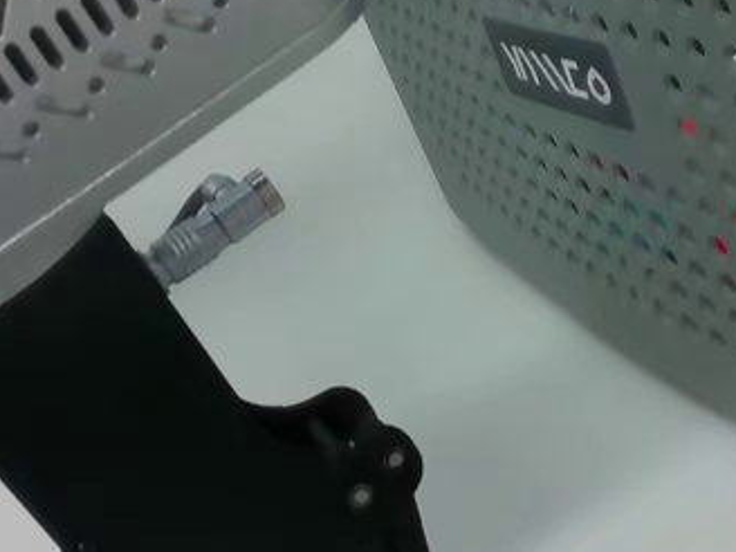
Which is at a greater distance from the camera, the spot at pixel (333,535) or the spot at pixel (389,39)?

The spot at pixel (389,39).

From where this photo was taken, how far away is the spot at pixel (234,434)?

22.8 centimetres.

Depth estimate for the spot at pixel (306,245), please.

51.5 centimetres.

